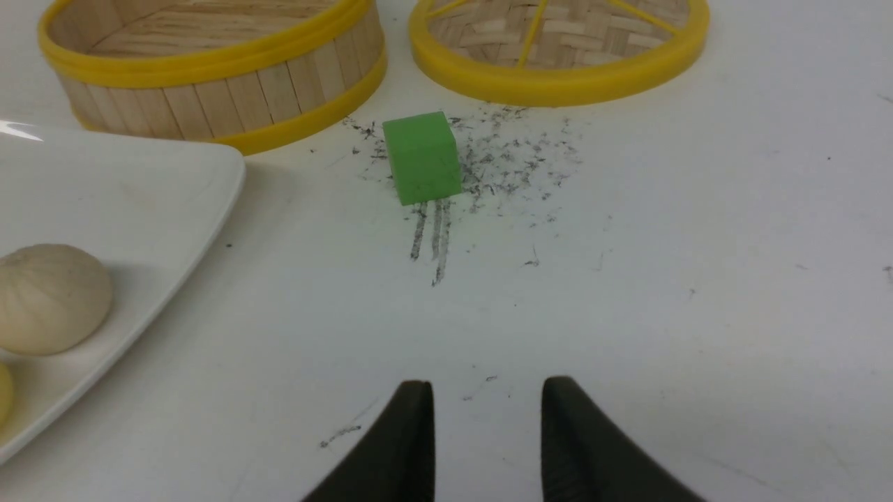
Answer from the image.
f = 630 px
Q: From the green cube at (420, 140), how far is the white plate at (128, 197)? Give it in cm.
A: roughly 17.5 centimetres
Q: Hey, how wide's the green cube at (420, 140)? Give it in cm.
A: 3.6 centimetres, roughly.
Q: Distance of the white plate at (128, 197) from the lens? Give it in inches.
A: 14.5 inches, roughly.
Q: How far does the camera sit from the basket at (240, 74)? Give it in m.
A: The depth is 0.366 metres.
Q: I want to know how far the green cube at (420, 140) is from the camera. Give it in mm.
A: It's roughly 335 millimetres from the lens.
